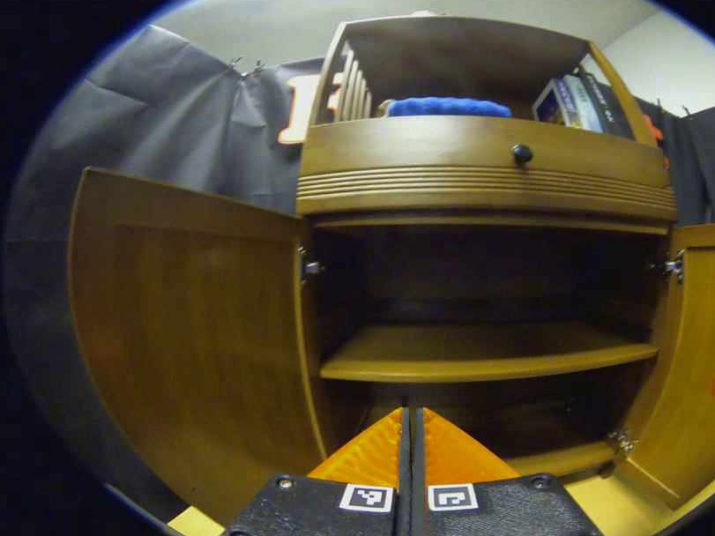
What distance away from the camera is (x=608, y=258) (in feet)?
1.321

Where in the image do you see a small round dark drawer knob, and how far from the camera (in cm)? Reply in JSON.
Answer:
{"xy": [522, 153], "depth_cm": 27.2}

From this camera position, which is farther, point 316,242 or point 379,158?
point 316,242

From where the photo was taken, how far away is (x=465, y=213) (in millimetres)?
308

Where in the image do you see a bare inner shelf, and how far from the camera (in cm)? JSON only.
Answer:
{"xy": [487, 353], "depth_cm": 37.4}

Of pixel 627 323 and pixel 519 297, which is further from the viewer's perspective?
pixel 519 297

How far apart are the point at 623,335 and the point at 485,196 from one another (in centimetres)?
40.8

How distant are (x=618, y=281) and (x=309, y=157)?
1.946 ft

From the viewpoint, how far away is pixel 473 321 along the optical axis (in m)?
0.602

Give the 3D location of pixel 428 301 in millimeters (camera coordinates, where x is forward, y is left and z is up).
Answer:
(646, -167, -91)

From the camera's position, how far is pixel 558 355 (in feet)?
1.039

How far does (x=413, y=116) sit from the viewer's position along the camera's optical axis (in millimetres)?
321

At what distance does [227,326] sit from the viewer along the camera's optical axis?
22.6cm

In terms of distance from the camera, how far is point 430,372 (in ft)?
1.083

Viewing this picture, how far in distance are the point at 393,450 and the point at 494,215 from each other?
30.0 centimetres

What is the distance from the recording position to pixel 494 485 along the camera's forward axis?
5.1 centimetres

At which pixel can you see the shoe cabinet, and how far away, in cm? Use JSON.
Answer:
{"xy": [482, 188], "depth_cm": 29.8}

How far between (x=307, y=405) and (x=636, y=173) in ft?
2.025

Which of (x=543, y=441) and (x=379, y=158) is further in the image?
(x=543, y=441)

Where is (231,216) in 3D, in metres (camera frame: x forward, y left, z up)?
(0.225, 0.111, 0.050)
